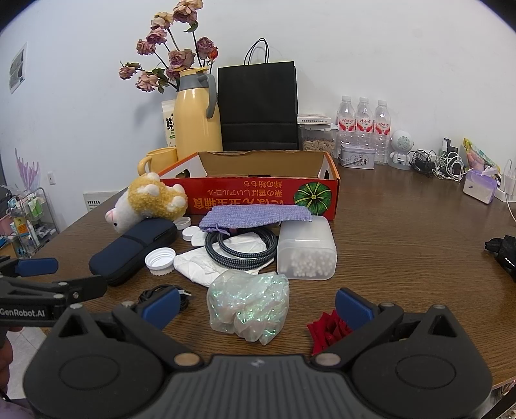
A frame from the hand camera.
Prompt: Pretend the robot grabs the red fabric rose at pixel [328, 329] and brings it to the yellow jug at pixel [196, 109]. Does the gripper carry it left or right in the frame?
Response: left

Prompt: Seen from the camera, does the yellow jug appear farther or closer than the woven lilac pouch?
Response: farther

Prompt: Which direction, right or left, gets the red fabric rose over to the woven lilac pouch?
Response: left

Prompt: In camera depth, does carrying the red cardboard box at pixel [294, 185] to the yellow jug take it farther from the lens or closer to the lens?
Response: farther

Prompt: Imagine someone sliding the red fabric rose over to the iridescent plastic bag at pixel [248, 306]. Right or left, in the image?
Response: left

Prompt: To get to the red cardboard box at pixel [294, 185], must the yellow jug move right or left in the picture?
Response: right

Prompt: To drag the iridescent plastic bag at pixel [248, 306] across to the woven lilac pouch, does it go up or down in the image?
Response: up

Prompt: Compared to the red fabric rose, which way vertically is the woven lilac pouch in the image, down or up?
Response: up

